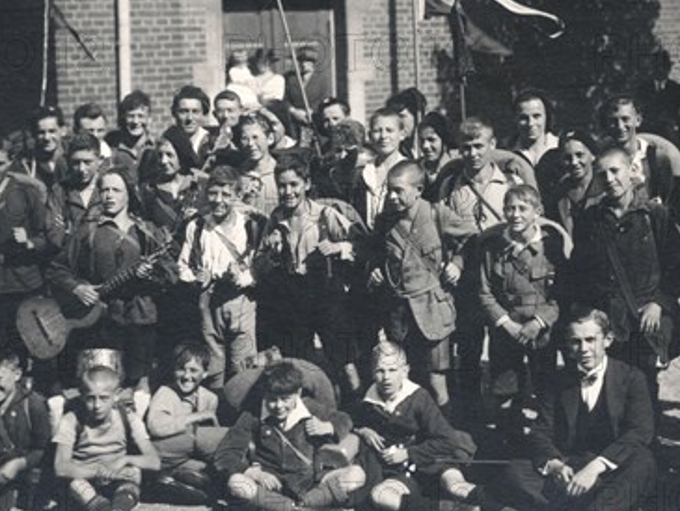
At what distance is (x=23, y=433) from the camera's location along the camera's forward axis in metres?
6.28

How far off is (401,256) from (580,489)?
169 cm

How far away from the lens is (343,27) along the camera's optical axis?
14375 millimetres

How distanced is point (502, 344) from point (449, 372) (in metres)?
0.51

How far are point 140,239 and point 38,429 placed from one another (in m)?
1.25

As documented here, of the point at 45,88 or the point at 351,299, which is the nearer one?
the point at 351,299

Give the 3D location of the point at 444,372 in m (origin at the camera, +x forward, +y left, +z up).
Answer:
(6.87, -0.56, -0.63)

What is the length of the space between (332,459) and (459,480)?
61 centimetres

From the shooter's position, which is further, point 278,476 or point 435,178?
point 435,178

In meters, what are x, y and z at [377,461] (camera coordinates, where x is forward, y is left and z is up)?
(6.22, -0.18, -1.00)

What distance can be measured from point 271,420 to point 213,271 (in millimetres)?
1028

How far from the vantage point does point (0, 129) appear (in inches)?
503

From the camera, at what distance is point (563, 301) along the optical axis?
6576mm

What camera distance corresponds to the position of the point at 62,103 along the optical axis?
475 inches

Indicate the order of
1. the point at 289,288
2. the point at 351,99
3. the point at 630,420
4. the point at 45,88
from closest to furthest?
the point at 630,420 < the point at 289,288 < the point at 45,88 < the point at 351,99

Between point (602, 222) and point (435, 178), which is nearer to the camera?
point (602, 222)

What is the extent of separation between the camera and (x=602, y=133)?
7406mm

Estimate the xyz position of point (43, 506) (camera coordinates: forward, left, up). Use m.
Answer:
(6.37, 1.45, -1.23)

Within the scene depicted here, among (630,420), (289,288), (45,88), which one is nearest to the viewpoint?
(630,420)

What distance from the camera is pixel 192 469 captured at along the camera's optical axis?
251 inches

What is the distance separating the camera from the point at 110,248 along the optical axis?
694cm

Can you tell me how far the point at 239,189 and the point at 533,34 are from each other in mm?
9558

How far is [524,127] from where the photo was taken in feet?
24.5
